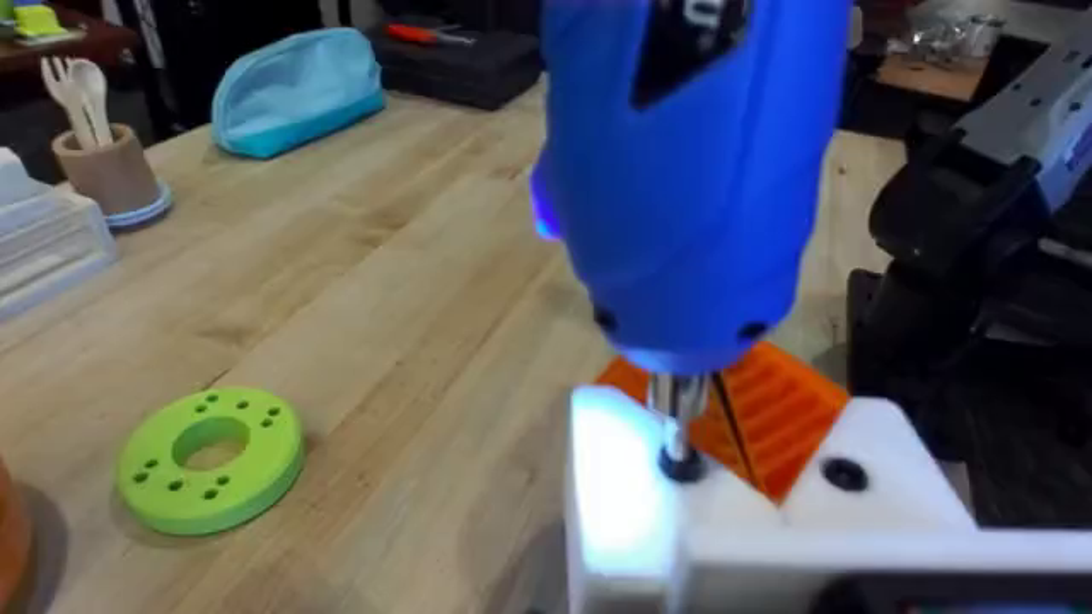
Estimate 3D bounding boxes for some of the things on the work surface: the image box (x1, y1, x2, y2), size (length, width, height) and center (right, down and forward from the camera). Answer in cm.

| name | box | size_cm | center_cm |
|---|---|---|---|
| green ring | [116, 387, 304, 536] | [8.4, 8.4, 2.0] | [-17.4, 8.3, 32.7] |

